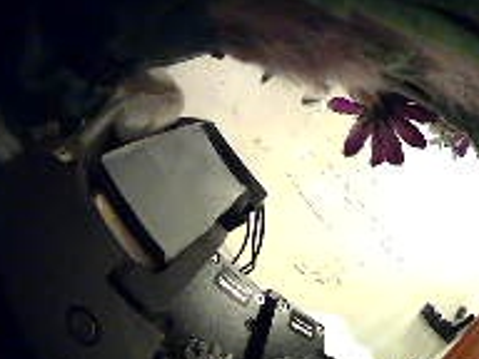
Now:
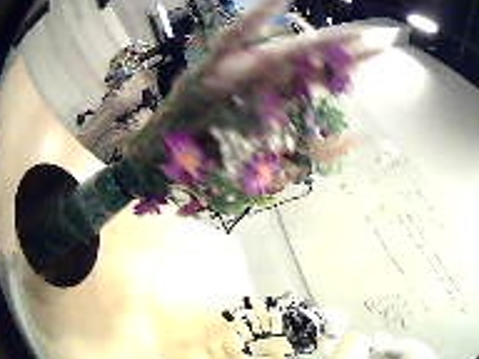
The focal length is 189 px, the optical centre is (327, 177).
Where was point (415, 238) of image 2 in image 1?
[341, 191]
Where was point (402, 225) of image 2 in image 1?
[329, 181]
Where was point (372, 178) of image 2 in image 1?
[293, 130]
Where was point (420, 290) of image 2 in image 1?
[352, 245]
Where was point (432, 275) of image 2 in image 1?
[363, 229]
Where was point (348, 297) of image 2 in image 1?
[276, 262]
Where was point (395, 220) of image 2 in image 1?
[321, 176]
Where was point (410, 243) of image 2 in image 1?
[336, 196]
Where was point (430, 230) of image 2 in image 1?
[357, 182]
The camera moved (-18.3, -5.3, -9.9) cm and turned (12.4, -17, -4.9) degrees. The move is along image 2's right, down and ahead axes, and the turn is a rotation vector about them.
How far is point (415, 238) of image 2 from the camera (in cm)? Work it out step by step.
Same point in image 1: (341, 191)
Lens distortion: too large to triangulate
Depth ≈ 118.7 cm
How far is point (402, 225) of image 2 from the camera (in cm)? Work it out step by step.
Same point in image 1: (329, 181)
Lens distortion: too large to triangulate
Depth ≈ 124.5 cm
